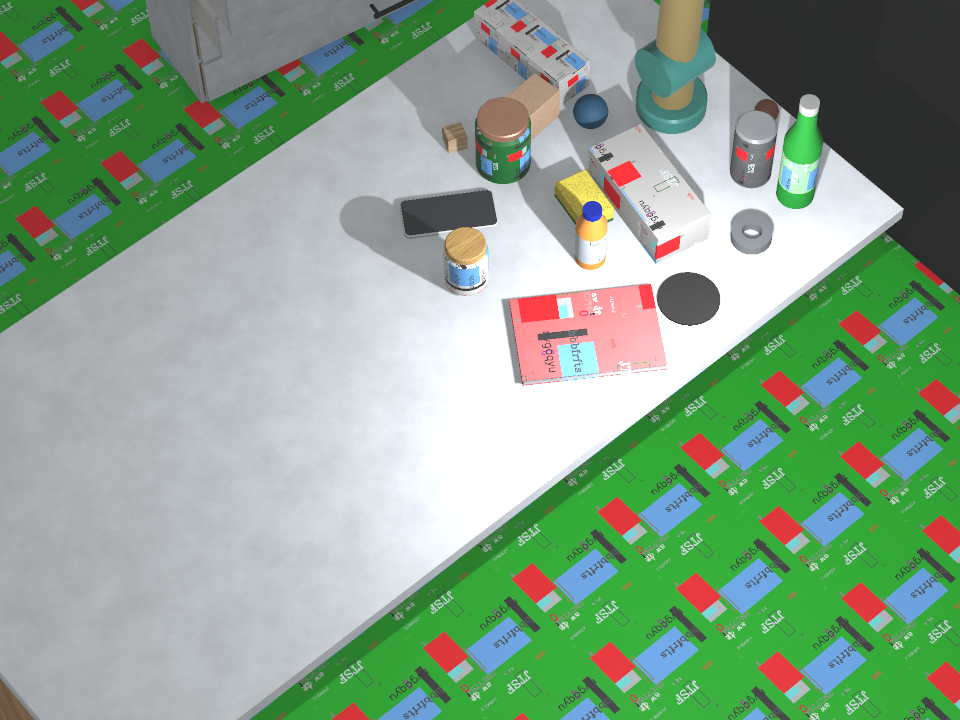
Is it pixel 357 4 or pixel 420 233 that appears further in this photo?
pixel 357 4

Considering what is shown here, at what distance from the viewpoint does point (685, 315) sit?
12.353 feet

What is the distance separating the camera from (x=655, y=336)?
3.734 m

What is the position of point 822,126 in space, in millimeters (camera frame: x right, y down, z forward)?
(643, -439, 4611)

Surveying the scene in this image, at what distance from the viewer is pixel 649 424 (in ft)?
14.525

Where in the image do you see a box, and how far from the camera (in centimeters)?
[538, 102], 391.6 centimeters

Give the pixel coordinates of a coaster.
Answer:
[688,298]

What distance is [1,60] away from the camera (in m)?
4.905

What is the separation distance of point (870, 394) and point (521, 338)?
38.33 inches

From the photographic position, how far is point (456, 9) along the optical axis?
4.966 metres

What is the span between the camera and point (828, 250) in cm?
383.4

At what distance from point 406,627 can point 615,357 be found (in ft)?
2.477

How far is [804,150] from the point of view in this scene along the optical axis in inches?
147.89

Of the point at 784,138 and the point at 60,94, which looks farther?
the point at 60,94

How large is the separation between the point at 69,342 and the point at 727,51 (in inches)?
62.05

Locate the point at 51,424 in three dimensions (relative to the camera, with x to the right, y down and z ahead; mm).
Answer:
(-642, 97, 3675)

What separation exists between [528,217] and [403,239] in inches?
7.91

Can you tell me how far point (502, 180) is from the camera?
3895 millimetres
